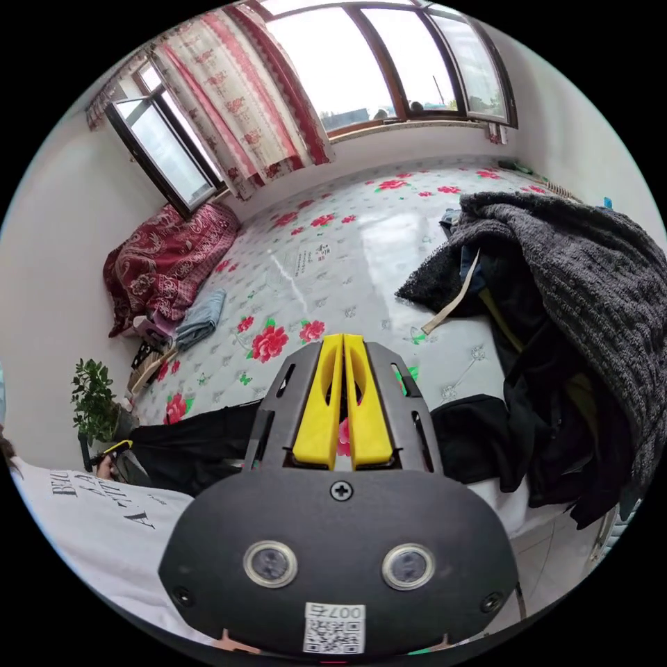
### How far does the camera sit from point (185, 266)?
1.02 meters

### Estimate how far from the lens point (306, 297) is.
0.67 meters

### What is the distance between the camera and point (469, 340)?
0.40 meters

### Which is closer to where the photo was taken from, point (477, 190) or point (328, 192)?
Point (477, 190)

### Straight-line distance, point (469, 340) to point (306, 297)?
0.52 meters

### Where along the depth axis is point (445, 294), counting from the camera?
0.46 meters

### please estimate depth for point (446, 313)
0.44 meters

